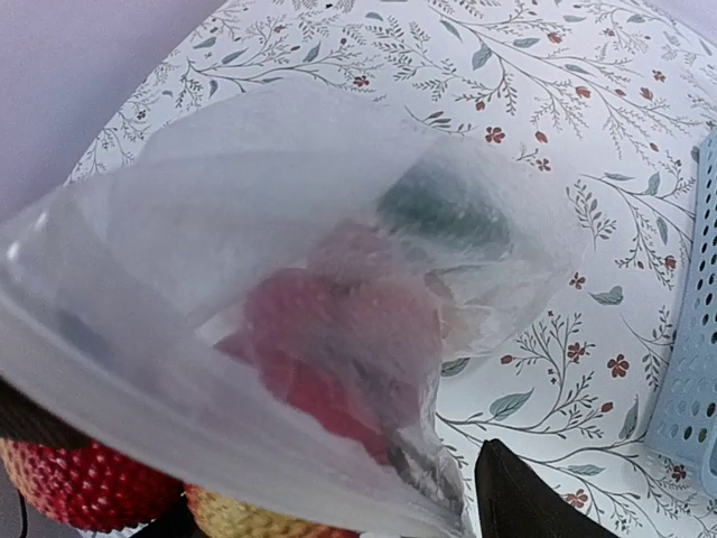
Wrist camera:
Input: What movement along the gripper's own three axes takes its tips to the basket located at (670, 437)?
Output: Right by 18.8 centimeters / down by 7.6 centimeters / forward by 4.0 centimeters.
